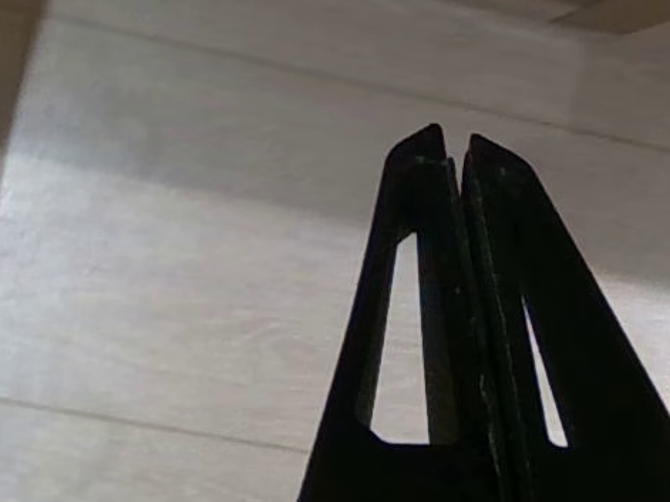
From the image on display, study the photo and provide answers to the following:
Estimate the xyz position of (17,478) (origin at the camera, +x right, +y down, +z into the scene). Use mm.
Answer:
(-161, 115, 483)

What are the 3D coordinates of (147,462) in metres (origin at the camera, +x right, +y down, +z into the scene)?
(-0.096, 0.109, 0.486)

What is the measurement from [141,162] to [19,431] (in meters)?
0.151

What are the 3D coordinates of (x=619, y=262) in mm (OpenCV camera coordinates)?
(154, 6, 487)

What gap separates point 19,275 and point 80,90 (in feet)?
0.322

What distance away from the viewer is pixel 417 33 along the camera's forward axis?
0.467m

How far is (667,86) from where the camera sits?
476 millimetres

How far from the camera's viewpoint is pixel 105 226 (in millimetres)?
472

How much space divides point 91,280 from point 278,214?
0.100 metres

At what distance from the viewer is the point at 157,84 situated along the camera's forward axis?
0.464 m

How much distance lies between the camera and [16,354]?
47.7 cm

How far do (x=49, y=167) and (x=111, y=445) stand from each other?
0.480ft

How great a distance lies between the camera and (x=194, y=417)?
48.5 cm

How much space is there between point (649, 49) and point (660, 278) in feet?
0.405

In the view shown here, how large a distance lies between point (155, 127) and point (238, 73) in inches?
1.96

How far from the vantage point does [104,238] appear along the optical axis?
0.472 metres

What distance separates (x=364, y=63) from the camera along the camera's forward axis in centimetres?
46.8

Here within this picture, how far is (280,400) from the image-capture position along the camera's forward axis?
48.6cm
